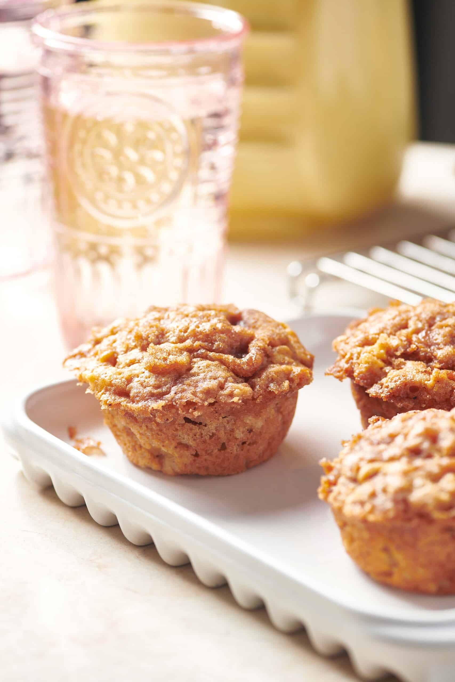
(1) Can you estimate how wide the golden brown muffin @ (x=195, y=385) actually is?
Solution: About 7.4 centimeters
